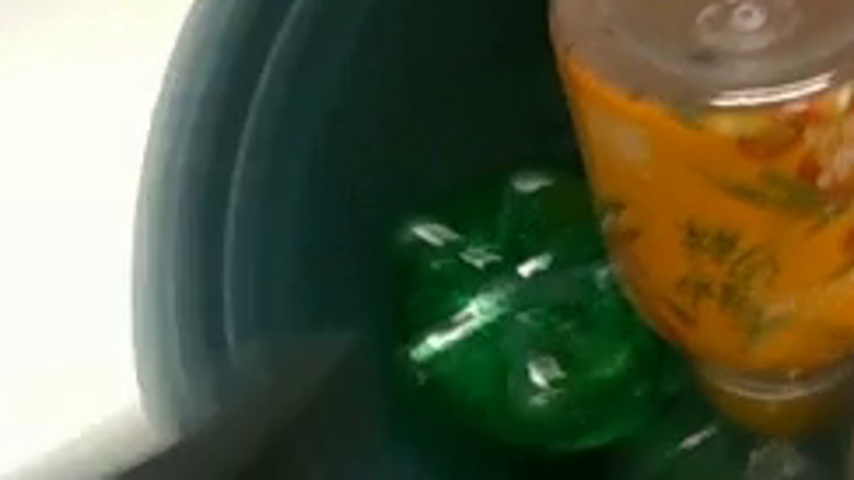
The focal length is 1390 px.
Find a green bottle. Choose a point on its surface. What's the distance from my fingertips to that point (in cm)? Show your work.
Where the fingertips would meet: at (584, 361), depth ~ 14.9 cm
Green bottle: at (530, 338), depth ~ 27.8 cm
Ahead = object depth - fingertip depth = 27.8 - 14.9 = 12.9 cm
Right of the fingertips ~ -1.5 cm
Down from the fingertips ~ 1.2 cm
Total distance = sqrt(ahead**2 + right**2 + down**2) = sqrt(12.9**2 + (-1.5)**2 + 1.2**2) = 13.0 cm
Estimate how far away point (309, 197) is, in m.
0.283
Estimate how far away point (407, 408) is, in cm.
29.1
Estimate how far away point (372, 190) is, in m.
0.304
